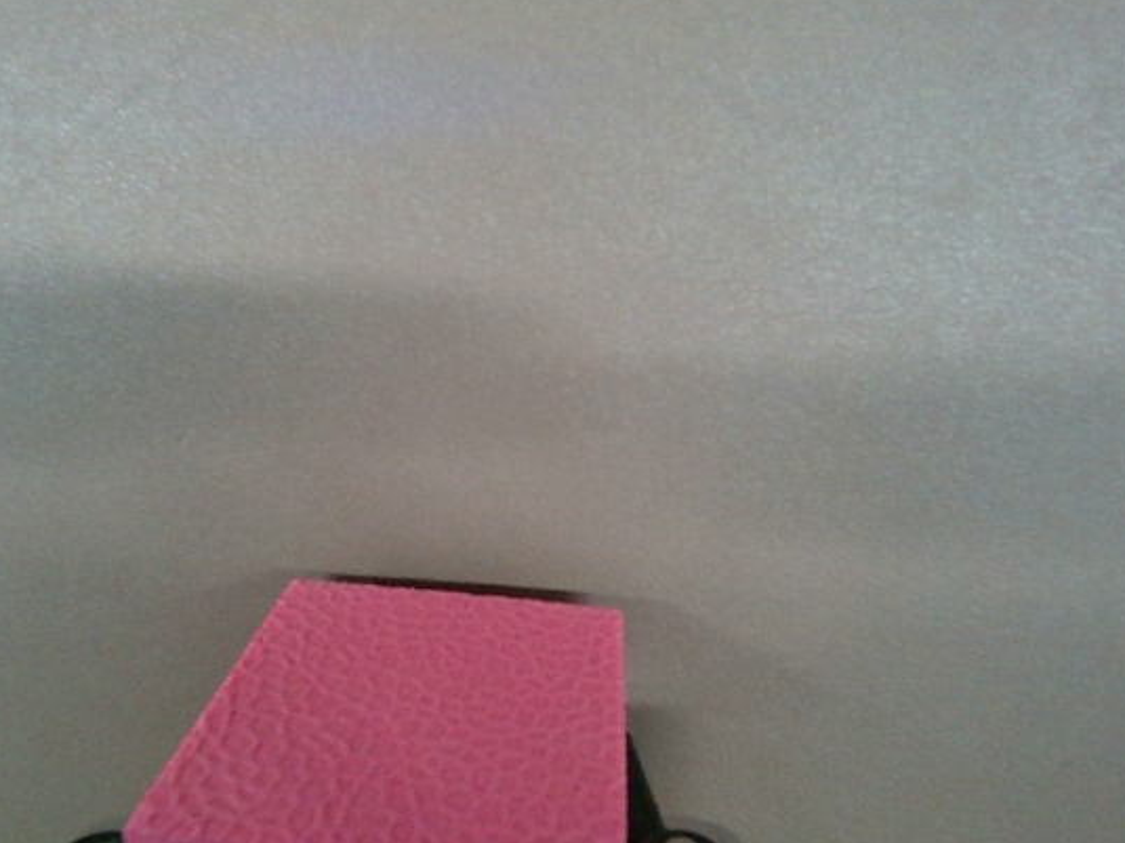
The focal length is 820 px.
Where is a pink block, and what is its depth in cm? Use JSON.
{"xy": [390, 802], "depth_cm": 10.2}
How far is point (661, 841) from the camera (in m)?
0.115
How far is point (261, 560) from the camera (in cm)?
15.6
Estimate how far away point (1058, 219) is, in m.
0.134
